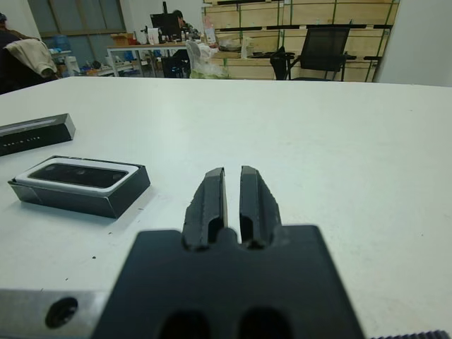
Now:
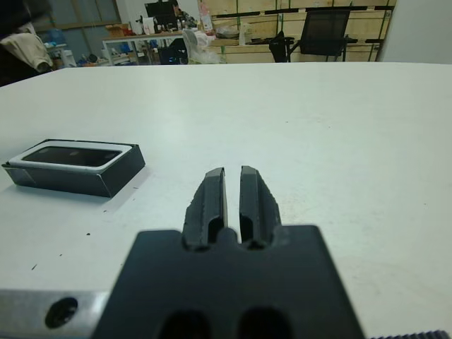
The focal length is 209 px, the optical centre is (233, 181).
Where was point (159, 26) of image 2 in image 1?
[164, 37]
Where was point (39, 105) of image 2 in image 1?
[44, 115]
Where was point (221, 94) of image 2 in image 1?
[224, 111]
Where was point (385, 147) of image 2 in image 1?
[384, 174]
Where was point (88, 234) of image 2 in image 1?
[94, 257]
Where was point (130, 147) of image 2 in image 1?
[136, 168]
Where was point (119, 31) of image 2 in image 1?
[123, 40]
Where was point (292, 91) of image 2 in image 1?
[294, 111]
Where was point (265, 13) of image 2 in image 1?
[267, 28]
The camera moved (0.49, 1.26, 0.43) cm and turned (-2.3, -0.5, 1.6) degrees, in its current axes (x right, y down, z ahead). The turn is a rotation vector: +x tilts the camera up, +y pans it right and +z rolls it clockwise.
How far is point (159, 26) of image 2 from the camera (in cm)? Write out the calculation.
Same point in image 1: (164, 37)
Lens distortion: small
With the camera's turn undone = (164, 37) rotated by (2.3, 0.5, -1.6) degrees = (160, 27)
Disparity in x = 160 − 159 = 1 px, too small to triangulate
Depth by eye ≈ 318.0 cm
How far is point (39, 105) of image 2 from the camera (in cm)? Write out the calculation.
Same point in image 1: (44, 115)
Lens distortion: small
With the camera's turn undone = (44, 115) rotated by (2.3, 0.5, -1.6) degrees = (43, 112)
Disparity in y = 112 − 105 = 7 px, too small to triangulate
Depth by eye ≈ 38.7 cm
